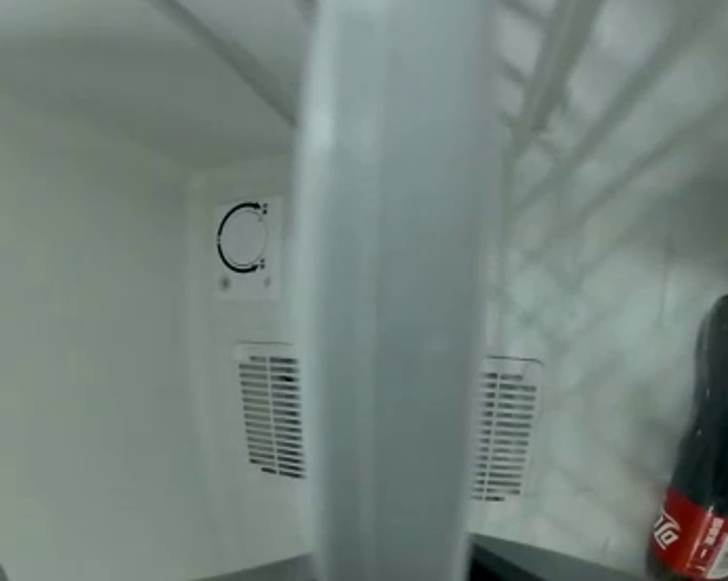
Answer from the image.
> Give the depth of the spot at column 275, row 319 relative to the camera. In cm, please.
21 centimeters.
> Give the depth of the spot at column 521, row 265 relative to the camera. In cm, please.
17 centimeters.
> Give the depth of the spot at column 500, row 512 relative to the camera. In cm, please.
16 centimeters.
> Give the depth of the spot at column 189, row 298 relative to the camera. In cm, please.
22 centimeters.
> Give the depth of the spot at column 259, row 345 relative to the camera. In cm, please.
21 centimeters.
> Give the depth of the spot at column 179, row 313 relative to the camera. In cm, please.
21 centimeters.
